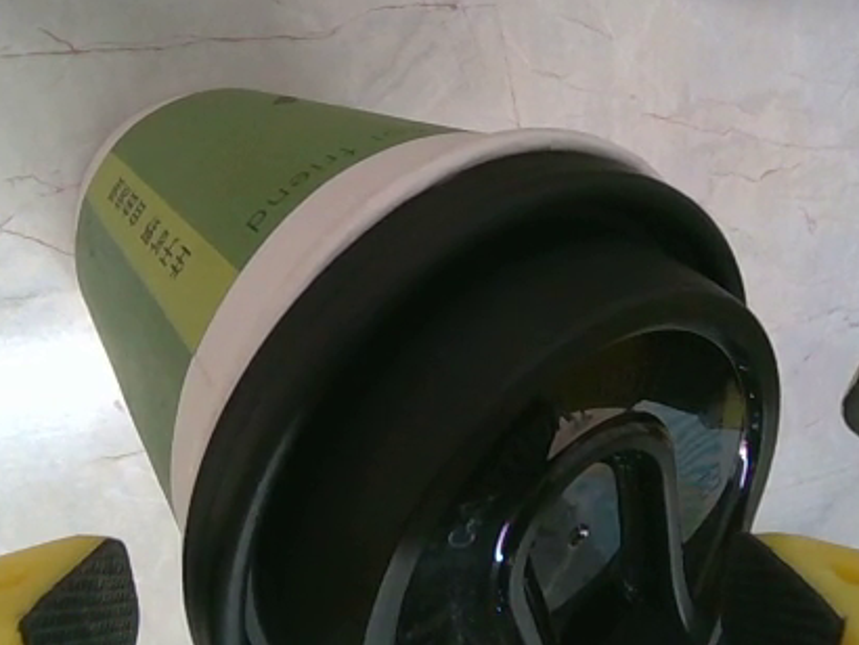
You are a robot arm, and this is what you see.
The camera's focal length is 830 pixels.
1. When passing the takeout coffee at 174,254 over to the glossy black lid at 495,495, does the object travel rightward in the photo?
yes
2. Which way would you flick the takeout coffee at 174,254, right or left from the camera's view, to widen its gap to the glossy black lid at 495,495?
left
